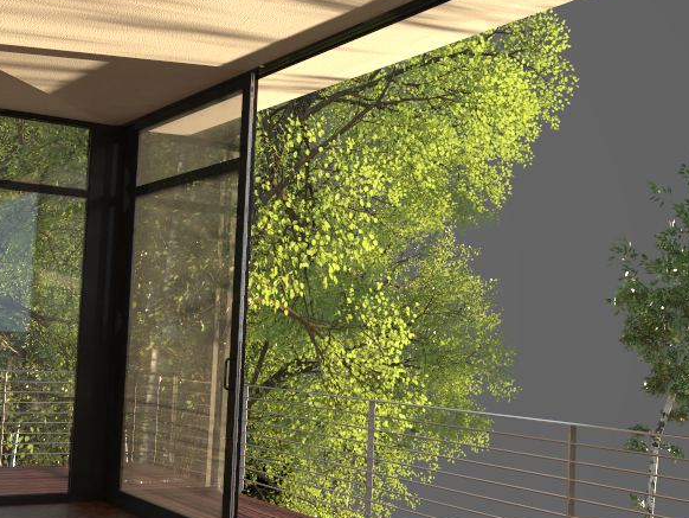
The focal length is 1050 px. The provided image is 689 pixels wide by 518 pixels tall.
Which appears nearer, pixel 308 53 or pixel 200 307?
pixel 308 53

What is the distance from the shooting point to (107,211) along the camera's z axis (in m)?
6.98

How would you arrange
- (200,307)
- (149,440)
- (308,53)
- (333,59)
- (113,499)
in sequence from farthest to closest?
(113,499) → (149,440) → (200,307) → (333,59) → (308,53)

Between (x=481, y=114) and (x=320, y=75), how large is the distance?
18.6 ft

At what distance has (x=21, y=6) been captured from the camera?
3825mm

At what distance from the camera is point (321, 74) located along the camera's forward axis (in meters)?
5.85

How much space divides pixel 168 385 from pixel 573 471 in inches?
96.8

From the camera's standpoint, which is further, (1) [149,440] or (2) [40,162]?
(2) [40,162]

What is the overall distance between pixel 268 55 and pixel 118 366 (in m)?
2.68

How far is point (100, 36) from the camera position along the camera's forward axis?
14.4ft

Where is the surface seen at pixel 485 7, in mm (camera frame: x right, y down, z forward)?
(614, -1088, 4547)

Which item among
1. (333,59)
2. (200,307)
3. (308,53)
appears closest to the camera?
(308,53)

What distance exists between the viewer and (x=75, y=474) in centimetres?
678

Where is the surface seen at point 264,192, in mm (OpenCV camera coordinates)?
(-932, -773, 12221)

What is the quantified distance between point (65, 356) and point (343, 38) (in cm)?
314

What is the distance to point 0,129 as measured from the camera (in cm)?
664

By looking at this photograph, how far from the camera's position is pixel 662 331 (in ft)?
77.9

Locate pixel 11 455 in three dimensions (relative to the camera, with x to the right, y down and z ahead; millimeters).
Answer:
(-2097, 1236, 6576)

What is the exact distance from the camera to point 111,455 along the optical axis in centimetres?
685

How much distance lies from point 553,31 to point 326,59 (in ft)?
28.9

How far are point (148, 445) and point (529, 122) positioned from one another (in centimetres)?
893

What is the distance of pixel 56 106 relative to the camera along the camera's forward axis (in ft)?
20.4
